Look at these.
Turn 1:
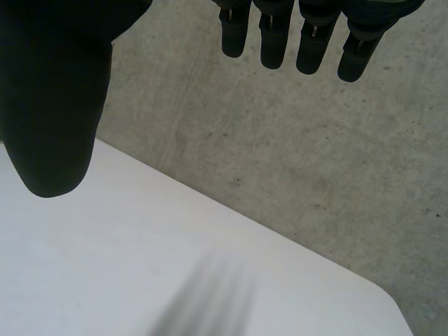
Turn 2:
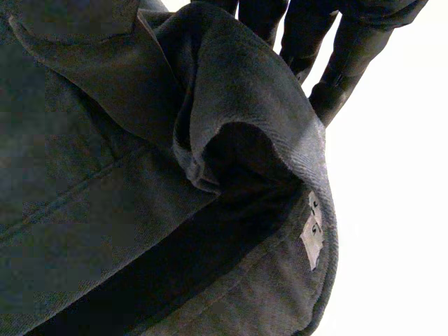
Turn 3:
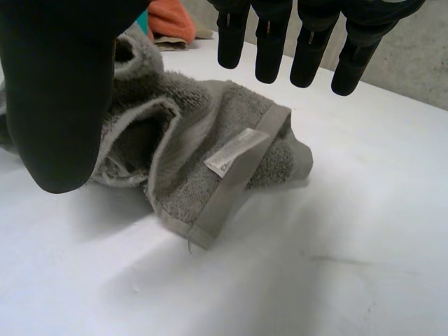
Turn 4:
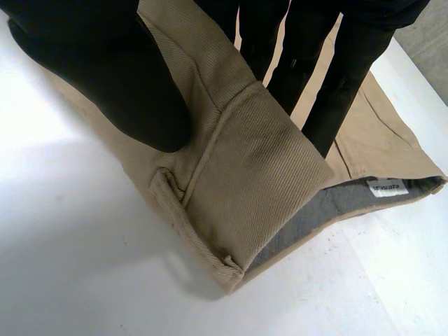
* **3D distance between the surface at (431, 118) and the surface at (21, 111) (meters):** 0.57
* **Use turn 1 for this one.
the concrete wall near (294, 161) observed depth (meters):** 0.66
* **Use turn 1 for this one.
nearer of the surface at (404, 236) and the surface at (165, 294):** surface at (165, 294)
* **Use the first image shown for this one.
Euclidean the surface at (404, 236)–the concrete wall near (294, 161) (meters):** 0.30
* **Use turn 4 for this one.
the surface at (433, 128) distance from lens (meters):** 0.44
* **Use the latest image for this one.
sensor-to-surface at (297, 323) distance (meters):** 0.16
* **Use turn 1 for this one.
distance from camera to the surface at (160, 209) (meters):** 0.56
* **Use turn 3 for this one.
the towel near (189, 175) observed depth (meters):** 0.21
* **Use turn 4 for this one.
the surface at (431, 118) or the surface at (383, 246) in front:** surface at (383, 246)
